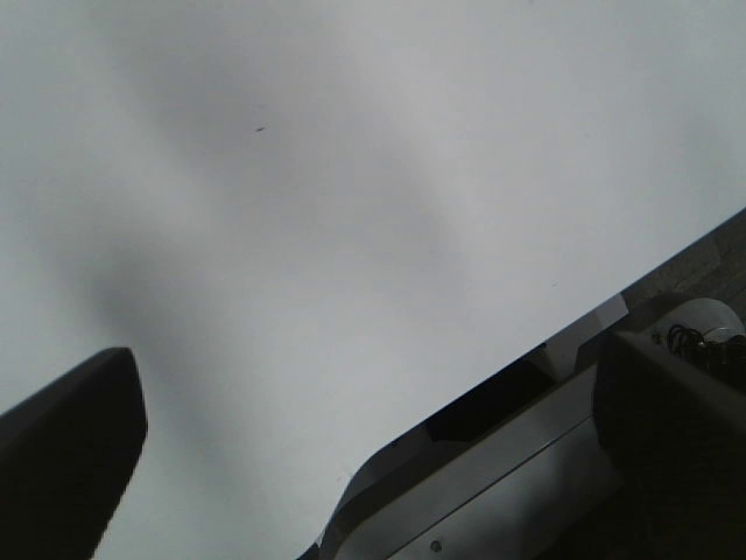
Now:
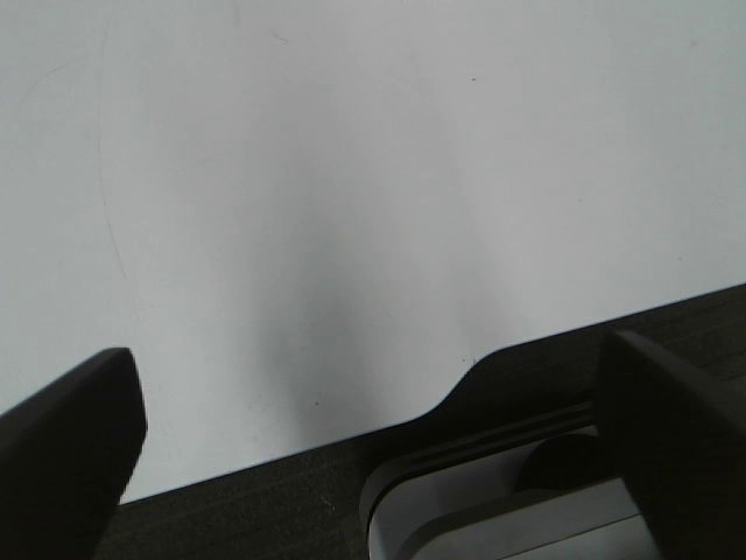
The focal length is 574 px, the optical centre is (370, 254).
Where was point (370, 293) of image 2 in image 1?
[171, 482]
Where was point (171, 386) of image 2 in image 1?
out of view
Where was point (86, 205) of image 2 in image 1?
out of view
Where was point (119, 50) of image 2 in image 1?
out of view
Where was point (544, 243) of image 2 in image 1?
[380, 338]
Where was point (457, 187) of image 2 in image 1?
[252, 303]
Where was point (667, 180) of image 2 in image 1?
[510, 210]
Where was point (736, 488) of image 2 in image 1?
on the gripper
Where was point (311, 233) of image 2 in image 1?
hidden
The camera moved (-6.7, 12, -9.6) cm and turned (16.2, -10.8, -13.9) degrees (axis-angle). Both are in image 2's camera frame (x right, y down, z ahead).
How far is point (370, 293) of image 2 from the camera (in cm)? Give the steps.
In image 1: (171, 482)
Lens distortion: small
Corrected for the turn = (171, 482) rotated by (-16.2, 10.8, 13.9) degrees = (192, 626)
Shift in y = 626 - 293 = 333 px
Pixels from centre = 626 - 254 = 372 px
Depth = (focal length × move down - pixels from centre × move ahead) / shift = (574 × 12 - 372 × (-9.6)) / 333 = (6888 - (-3571.2)) / 333 = 10459.2 / 333 = 31.4 cm
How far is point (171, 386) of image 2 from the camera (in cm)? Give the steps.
In image 1: out of view, so can't triangulate
Depth ≈ 29.6 cm
